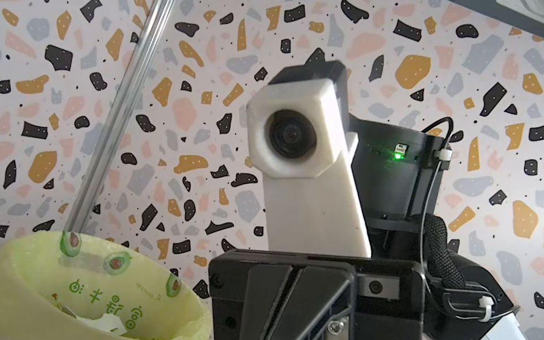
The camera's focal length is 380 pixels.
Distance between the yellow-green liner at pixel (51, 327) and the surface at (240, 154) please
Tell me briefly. Roughly 48.4 centimetres in a straight line.
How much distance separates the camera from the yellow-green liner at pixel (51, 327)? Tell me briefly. Maybe 35.5 centimetres.
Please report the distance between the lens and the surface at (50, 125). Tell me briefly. It's 67.5 centimetres away.
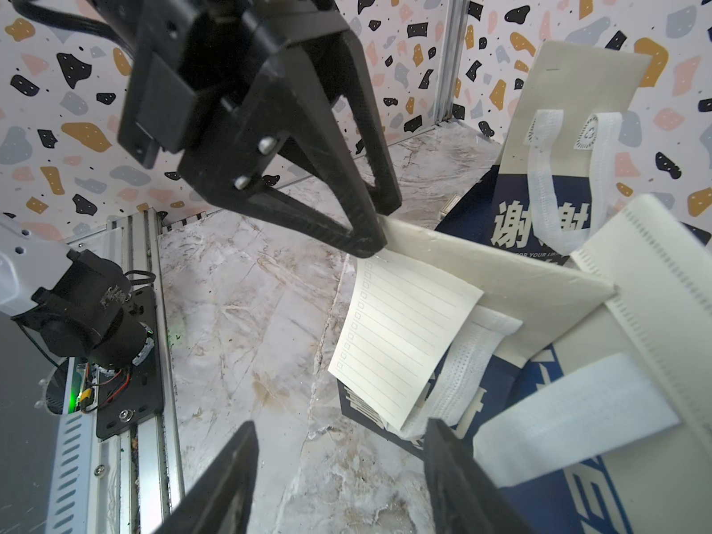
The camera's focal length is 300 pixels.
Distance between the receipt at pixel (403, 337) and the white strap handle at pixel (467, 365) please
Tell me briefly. Roughly 4.6 centimetres in a straight line.
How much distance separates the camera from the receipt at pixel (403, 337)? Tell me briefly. Maybe 20.5 centimetres.
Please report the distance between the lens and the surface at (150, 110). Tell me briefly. It's 10.0 centimetres away.
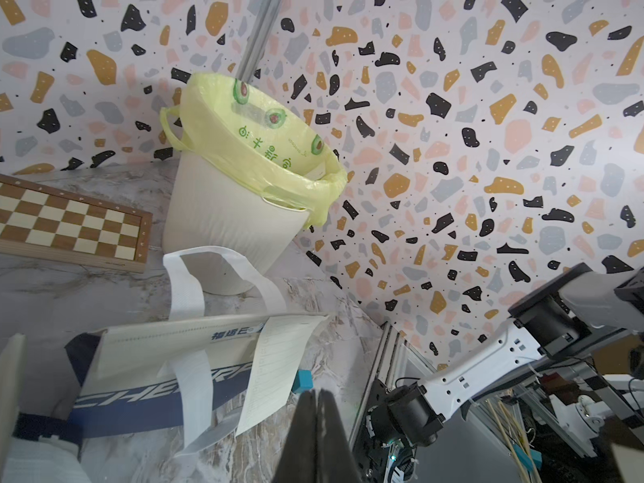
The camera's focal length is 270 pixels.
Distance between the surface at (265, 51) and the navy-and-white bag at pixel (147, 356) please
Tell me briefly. Roughly 74.8 centimetres in a straight line.
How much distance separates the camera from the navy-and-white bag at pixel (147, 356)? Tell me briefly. Maybe 17.3 centimetres.
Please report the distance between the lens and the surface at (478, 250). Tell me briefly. It's 66.1 centimetres away.
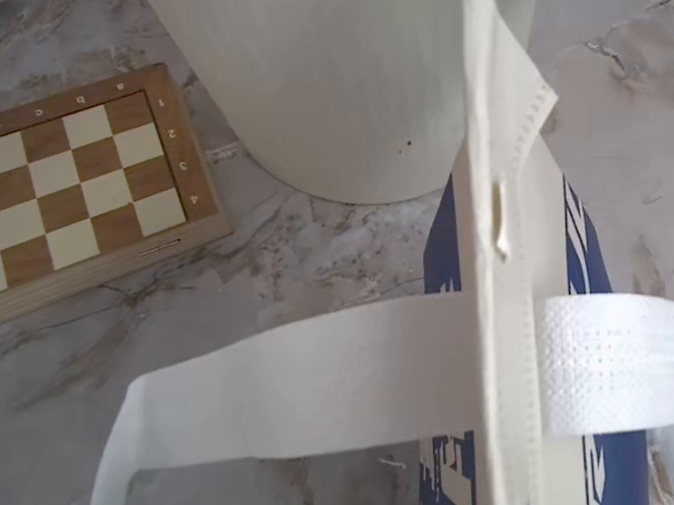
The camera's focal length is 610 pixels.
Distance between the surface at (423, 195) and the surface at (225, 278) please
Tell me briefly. Roughly 13.9 centimetres in a straight line.
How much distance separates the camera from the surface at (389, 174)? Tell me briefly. Maybe 39.5 centimetres.
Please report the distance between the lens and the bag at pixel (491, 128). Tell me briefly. It's 9.3 centimetres away.
